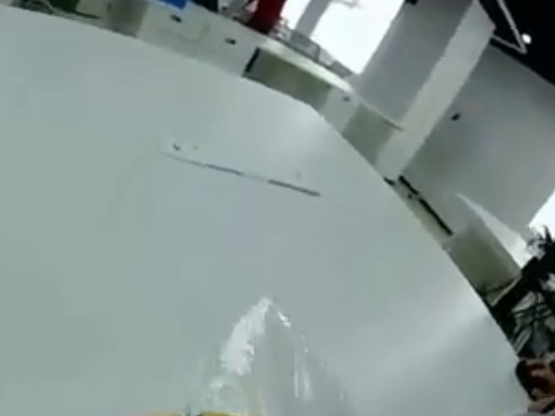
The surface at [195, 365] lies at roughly 26.3 cm from the camera.
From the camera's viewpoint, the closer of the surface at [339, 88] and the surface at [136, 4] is the surface at [136, 4].
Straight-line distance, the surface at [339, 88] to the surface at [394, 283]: 256.0 cm.
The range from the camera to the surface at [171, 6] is 196.2 cm.
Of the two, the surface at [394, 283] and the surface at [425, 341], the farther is the surface at [394, 283].
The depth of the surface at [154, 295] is 29.4 cm.
